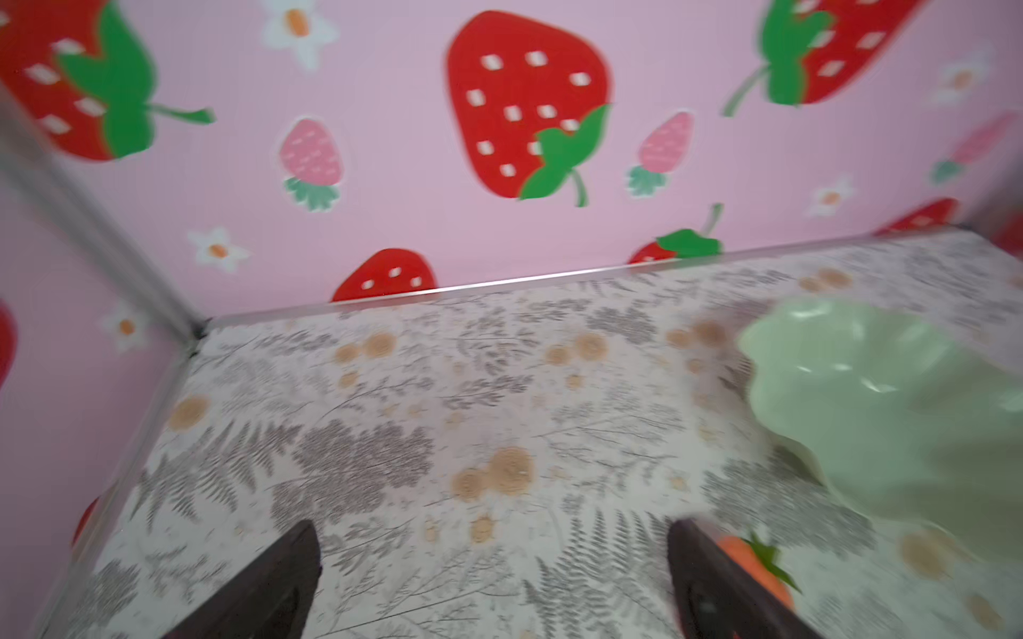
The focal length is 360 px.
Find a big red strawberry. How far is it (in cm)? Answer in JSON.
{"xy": [527, 76], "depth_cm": 33.1}
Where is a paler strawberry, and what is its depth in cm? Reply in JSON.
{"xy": [310, 158], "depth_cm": 34.2}
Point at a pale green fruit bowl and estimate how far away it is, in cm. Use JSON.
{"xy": [896, 414], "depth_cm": 33.3}
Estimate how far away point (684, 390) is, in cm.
37.5
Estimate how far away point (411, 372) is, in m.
0.412
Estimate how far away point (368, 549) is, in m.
0.303
